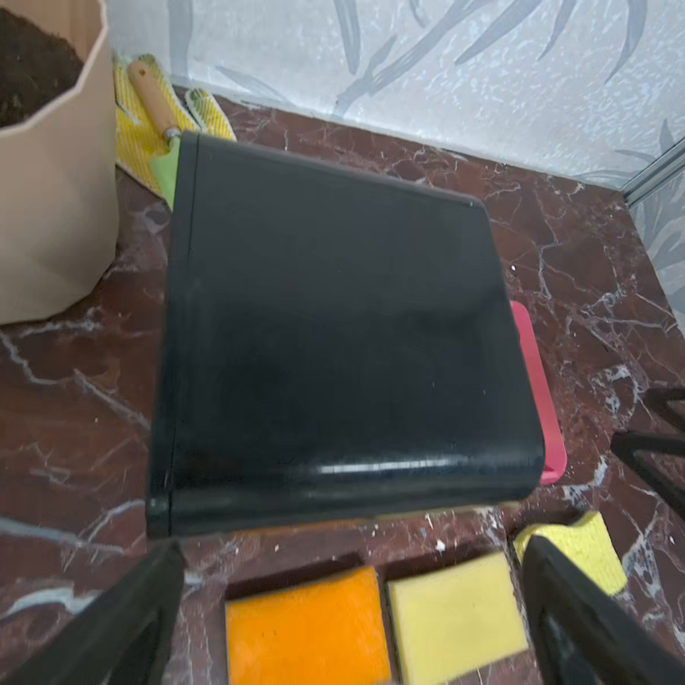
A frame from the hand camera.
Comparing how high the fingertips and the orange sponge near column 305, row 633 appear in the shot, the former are higher.
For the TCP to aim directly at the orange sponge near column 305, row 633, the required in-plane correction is 0.032 m left and 0.212 m down.
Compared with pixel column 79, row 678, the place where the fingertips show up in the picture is higher.
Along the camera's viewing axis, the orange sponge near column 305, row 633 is 0.276 m out.
